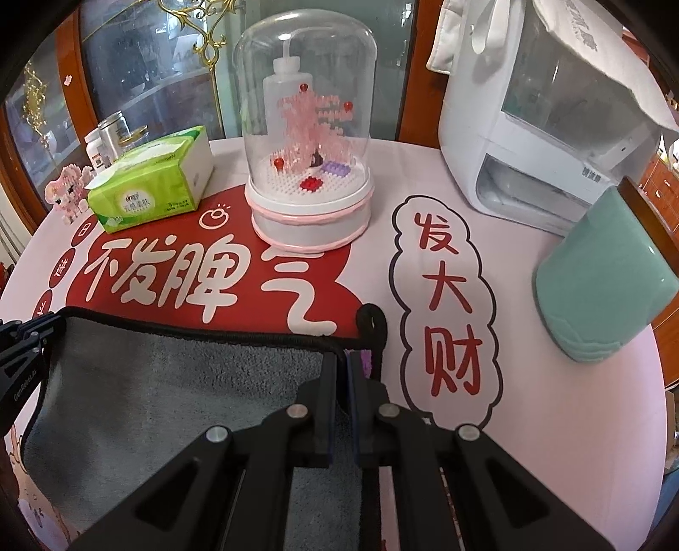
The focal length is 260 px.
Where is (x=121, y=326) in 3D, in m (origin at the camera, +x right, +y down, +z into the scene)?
(-0.174, 0.028, 0.151)

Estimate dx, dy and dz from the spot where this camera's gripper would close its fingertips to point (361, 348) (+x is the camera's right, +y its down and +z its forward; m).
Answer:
(0.011, -0.004, 0.019)

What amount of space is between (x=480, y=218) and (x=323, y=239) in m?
0.171

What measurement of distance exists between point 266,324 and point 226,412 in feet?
0.209

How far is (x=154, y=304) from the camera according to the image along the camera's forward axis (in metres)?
0.169

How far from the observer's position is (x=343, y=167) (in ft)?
0.590

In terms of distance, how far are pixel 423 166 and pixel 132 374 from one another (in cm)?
36.5

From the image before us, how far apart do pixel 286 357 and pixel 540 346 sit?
192 millimetres

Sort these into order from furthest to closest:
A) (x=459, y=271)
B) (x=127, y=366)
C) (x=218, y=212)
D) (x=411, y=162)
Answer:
(x=411, y=162) → (x=218, y=212) → (x=459, y=271) → (x=127, y=366)

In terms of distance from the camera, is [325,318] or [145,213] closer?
[325,318]

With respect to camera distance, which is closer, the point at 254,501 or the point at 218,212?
the point at 254,501

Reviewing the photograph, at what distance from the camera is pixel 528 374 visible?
148 mm

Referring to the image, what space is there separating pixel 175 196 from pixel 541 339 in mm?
352

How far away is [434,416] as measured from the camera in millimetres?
136

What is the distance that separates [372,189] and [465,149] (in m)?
0.116

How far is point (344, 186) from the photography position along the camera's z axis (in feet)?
0.580

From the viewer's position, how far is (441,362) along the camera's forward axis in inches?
6.11

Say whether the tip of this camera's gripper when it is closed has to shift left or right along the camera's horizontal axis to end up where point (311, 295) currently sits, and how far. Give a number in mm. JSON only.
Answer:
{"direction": "left", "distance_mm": 21}

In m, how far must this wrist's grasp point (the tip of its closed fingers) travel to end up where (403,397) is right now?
0.048

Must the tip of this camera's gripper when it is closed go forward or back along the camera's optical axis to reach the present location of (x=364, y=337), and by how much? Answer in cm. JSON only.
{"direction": "forward", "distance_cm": 2.9}

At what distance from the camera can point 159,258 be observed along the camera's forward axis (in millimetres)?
194

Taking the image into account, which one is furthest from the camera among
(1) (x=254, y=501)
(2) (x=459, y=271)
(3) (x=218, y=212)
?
(3) (x=218, y=212)

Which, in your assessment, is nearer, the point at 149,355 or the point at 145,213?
the point at 149,355

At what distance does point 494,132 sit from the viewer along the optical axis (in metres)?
0.156

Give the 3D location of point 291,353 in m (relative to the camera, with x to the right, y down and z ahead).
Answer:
(-0.027, 0.035, 0.143)

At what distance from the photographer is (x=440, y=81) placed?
0.804ft

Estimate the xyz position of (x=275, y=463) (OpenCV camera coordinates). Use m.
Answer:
(-0.017, 0.044, 0.054)
